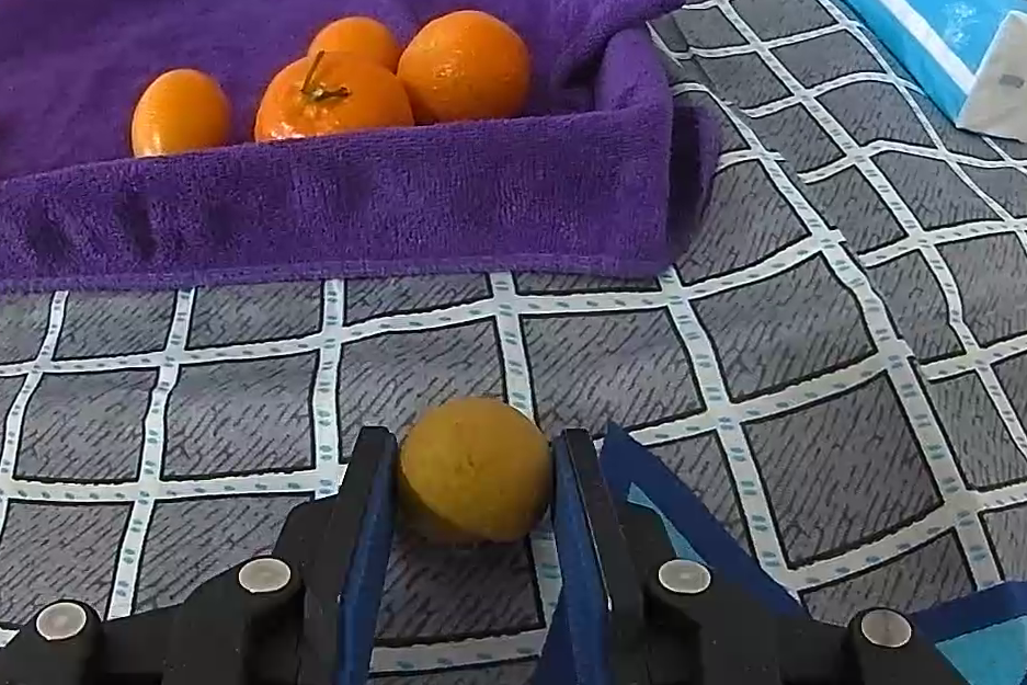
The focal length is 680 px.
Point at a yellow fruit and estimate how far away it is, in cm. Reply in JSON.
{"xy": [476, 468], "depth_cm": 10.5}
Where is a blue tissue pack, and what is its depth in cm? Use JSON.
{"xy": [982, 33], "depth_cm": 17.3}
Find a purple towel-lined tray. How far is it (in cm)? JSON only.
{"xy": [598, 177], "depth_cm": 15.3}
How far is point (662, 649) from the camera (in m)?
0.069
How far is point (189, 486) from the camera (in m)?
0.130
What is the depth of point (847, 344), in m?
0.134
